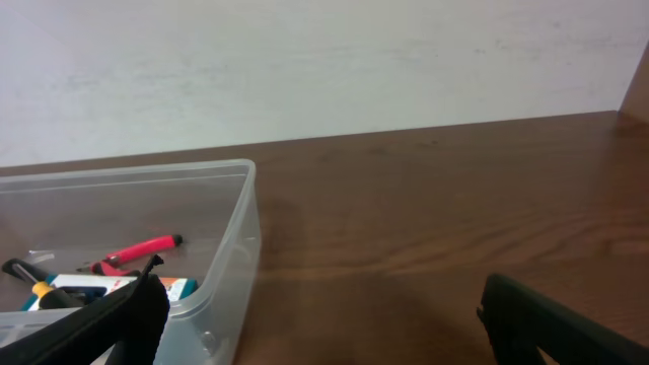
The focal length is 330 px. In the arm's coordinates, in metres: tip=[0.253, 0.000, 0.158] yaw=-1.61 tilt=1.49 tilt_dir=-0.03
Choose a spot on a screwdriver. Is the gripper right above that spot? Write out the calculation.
Screwdriver: at (55, 299)
Spot straight below the gripper: below the picture
Offset right in the picture ≈ -0.226 m
Offset up in the picture ≈ 0.111 m
Picture right, in the arm's axes = (cos(yaw), sin(yaw)) = (cos(-1.61), sin(-1.61)) = (-0.039, -0.999)
Picture up, in the arm's axes = (-sin(yaw), cos(yaw)) = (0.999, -0.039)
Move = offset right × picture right + offset up × picture up = -0.226 × (-0.039, -0.999) + 0.111 × (0.999, -0.039) = (0.120, 0.221) m
New position = tip + move = (0.253, 0.000) + (0.120, 0.221) = (0.373, 0.221) m
Length of the move = √(0.120² + 0.221²) = 0.251 m
Lined up (within 0.02 m)? 0.251 ≥ 0.02, so no
